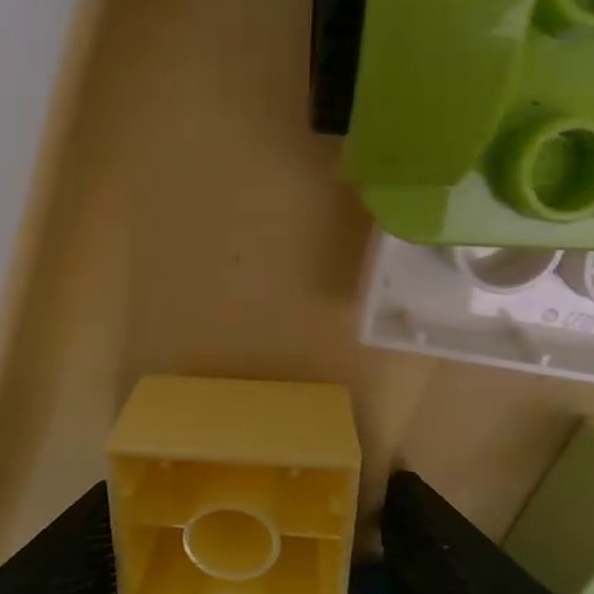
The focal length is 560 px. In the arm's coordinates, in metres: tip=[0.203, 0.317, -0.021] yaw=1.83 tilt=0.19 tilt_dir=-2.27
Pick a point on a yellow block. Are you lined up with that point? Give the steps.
Yellow block: pixel (230, 493)
Spot straight below the gripper: (256, 507)
Gap right in the image ≈ -0.001 m
Gap up in the image ≈ 0.015 m
Image right, in the arm's axes = (cos(yaw), sin(yaw)) = (cos(1.83), sin(1.83)) = (-0.256, 0.967)
Image up, in the arm's axes = (-sin(yaw), cos(yaw)) = (-0.967, -0.256)
Move = gap right * image right + gap up * image up = -0.001 * (-0.256, 0.967) + 0.015 * (-0.967, -0.256) = (-0.014, -0.005) m
Goal = tip + move = (0.203, 0.317) + (-0.014, -0.005) = (0.189, 0.312) m
Distance to move = sqrt((-0.014)^2 + (-0.005)^2) = 0.015 m
Lined up (within 0.02 m)? 0.015 < 0.02, so yes
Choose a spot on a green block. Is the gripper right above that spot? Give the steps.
Green block: pixel (471, 87)
Spot straight below the gripper: (256, 507)
Gap right in the image ≈ 0.022 m
Gap up in the image ≈ 0.064 m
Image right, in the arm's axes = (cos(yaw), sin(yaw)) = (cos(1.83), sin(1.83)) = (-0.256, 0.967)
Image up, in the arm's axes = (-sin(yaw), cos(yaw)) = (-0.967, -0.256)
Move = gap right * image right + gap up * image up = 0.022 * (-0.256, 0.967) + 0.064 * (-0.967, -0.256) = (-0.068, 0.005) m
Goal = tip + move = (0.203, 0.317) + (-0.068, 0.005) = (0.135, 0.322) m
Distance to move = sqrt((-0.068)^2 + 0.005^2) = 0.068 m
Lined up (within 0.02 m)? 0.068 >= 0.02, so no
